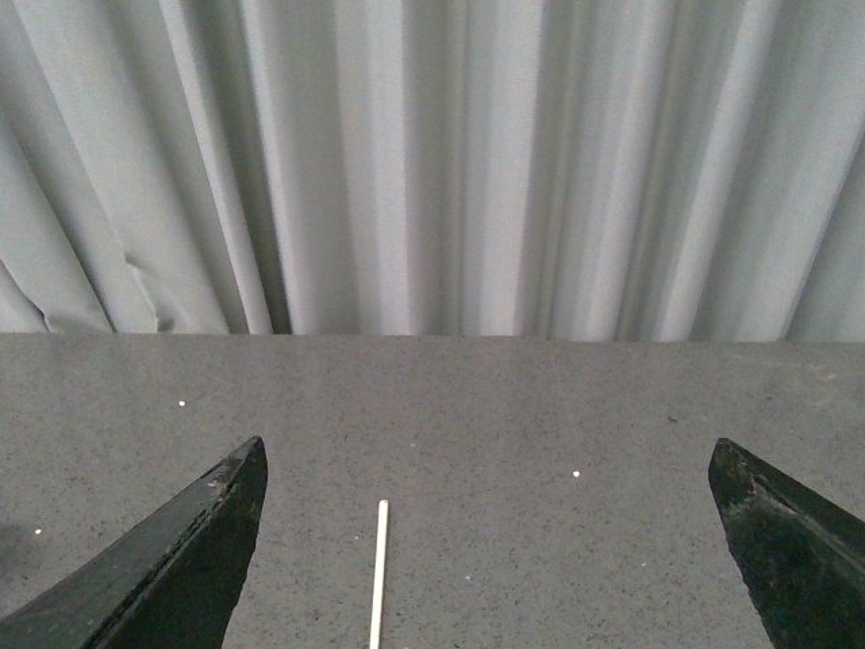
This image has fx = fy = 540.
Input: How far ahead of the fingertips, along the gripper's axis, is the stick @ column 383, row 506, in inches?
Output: about 9.5 in
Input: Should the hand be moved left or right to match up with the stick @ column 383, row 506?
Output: left
